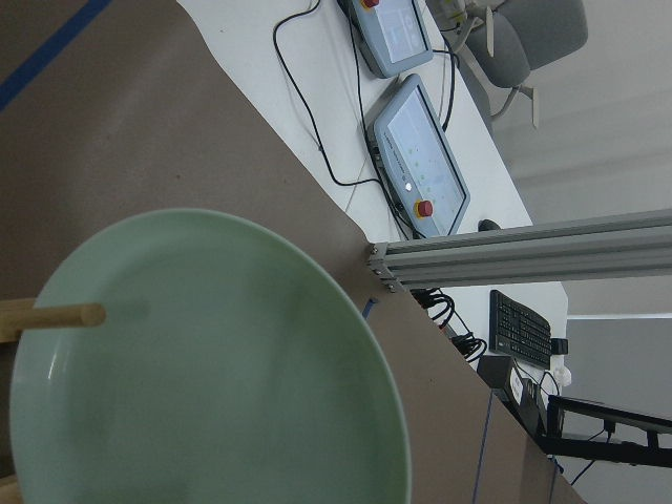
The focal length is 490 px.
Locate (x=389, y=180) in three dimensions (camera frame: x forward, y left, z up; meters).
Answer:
(0.820, -0.088, 0.126)

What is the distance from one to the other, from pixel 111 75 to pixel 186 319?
0.234 m

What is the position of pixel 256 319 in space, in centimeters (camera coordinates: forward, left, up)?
(20.4, 3.3, -2.7)

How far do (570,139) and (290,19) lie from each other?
227.6 cm

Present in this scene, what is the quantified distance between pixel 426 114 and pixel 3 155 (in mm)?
760

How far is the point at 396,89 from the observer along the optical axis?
90.0 cm

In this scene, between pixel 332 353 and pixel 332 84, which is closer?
pixel 332 353

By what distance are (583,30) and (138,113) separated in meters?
2.130

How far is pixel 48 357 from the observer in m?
0.219

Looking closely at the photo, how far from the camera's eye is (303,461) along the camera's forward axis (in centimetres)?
20.0

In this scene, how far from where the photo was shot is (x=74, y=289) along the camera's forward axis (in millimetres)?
209

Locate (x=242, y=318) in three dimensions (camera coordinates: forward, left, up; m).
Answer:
(0.205, 0.040, -0.027)

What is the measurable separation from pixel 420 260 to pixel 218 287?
0.373 meters

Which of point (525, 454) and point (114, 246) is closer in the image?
point (114, 246)

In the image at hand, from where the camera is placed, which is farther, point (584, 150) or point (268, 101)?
point (584, 150)

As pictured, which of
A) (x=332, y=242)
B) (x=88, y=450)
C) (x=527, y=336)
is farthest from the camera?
(x=527, y=336)

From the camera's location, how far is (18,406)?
0.210 m

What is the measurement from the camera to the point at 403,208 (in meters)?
0.847

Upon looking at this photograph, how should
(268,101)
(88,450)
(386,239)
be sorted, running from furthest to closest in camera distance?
(386,239) → (268,101) → (88,450)

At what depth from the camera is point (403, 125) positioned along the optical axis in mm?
856

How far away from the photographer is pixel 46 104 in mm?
317

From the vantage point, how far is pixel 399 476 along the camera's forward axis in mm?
183

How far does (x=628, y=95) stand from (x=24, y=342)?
273.5 cm
